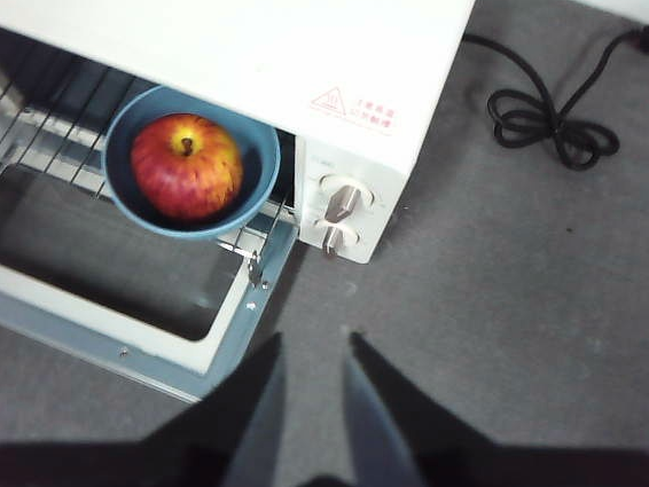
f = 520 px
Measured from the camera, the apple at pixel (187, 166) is 33 centimetres away.
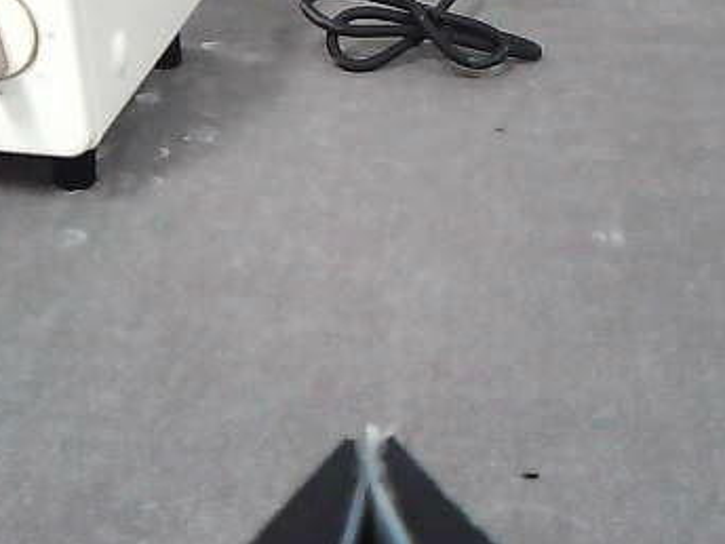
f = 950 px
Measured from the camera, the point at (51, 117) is 37 centimetres away.
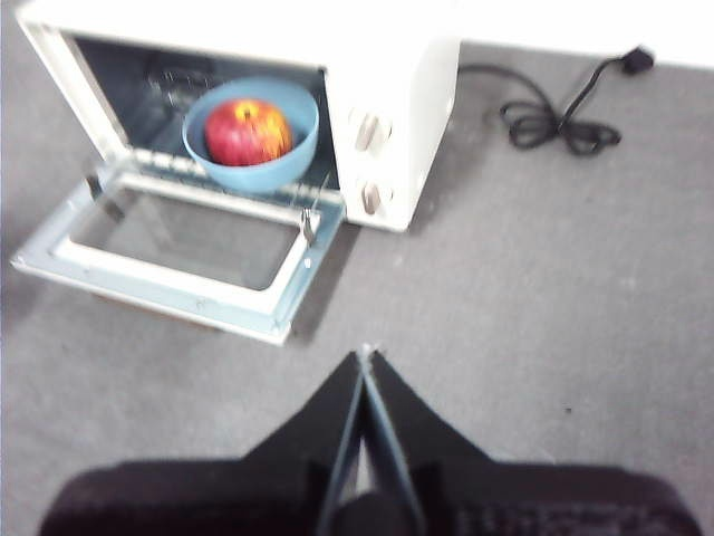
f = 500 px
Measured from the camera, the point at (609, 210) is 54 centimetres away.
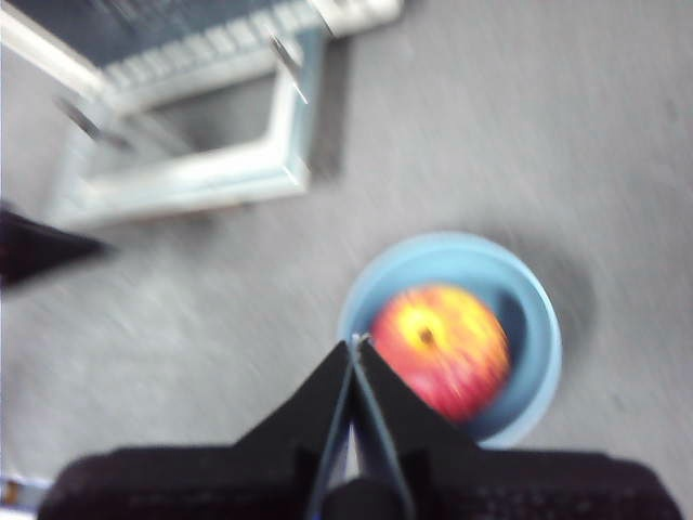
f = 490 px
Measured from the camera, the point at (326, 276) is 38 centimetres away.
